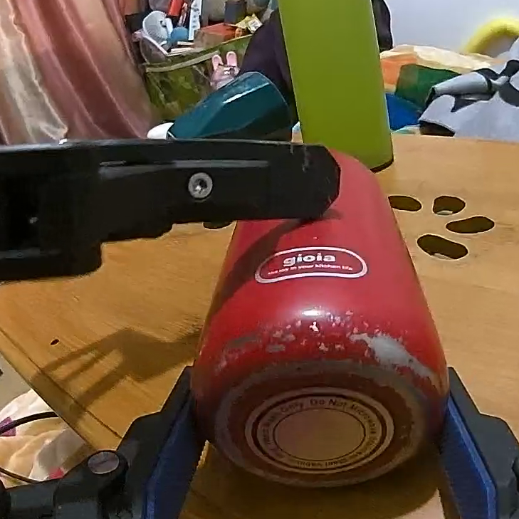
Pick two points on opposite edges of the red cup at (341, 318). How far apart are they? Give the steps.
True size ~ 5.7 cm
Edges: (192, 372), (422, 289)
Size in the image = sqrt((422 - 192)**2 + (372 - 289)**2) = 245 px
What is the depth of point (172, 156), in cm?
8.6
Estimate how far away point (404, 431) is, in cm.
9.5
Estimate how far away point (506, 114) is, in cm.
44.6
